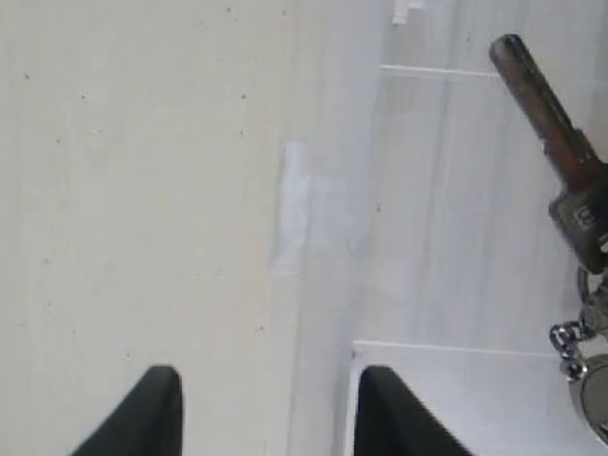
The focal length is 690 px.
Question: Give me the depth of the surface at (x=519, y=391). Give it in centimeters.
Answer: 34.6 cm.

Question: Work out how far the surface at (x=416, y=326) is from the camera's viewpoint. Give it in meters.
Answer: 0.333 m.

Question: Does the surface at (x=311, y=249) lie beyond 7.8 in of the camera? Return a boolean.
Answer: True

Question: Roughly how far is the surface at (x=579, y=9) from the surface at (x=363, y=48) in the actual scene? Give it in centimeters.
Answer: 10.2 cm.

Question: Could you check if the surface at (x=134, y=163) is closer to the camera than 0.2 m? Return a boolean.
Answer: False

